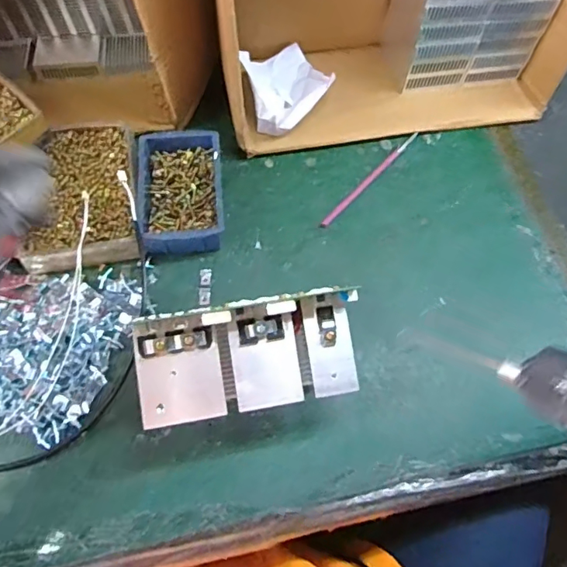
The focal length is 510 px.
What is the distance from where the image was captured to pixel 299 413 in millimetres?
528

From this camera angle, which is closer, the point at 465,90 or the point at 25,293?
the point at 25,293

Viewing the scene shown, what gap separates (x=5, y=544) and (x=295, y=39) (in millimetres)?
654

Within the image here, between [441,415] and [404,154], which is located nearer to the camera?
[441,415]

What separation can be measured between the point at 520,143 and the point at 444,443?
1.344 ft

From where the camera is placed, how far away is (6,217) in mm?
319

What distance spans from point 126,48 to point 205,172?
231 mm

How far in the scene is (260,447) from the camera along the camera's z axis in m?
0.511

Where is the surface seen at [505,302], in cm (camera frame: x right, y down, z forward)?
(24.5, 1.8, 57.9)

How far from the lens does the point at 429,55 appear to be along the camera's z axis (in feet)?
2.055

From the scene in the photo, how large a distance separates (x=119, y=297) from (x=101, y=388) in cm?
9.7

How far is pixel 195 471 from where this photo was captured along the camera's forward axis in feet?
1.636

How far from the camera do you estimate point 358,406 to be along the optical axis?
0.530m

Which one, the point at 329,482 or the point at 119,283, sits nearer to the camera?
the point at 329,482

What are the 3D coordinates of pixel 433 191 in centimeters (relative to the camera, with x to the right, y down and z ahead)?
(18.6, -11.7, 63.3)

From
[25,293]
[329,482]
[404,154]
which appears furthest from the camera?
[404,154]

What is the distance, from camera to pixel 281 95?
2.179 ft

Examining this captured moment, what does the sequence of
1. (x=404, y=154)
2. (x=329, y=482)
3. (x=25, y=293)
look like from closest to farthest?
(x=329, y=482) → (x=25, y=293) → (x=404, y=154)

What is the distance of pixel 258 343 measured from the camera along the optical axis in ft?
1.438

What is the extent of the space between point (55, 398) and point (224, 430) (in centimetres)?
17.1

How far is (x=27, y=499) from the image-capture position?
48.9cm

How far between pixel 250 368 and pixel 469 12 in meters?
0.490

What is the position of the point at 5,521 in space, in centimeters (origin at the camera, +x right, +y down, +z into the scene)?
(-25.5, 21.4, 48.0)
